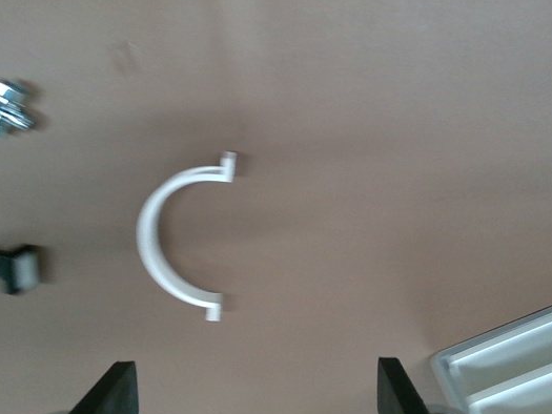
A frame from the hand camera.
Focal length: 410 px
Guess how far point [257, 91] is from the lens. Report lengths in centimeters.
It's 41.2 centimeters away.
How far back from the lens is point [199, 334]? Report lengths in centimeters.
Its depth is about 50.9 centimeters.
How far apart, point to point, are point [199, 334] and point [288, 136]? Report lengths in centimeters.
Around 27.1 centimeters.
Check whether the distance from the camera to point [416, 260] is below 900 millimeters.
Yes
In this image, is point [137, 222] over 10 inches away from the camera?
Yes
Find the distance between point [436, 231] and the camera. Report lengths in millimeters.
It's roughly 456 millimeters from the lens.
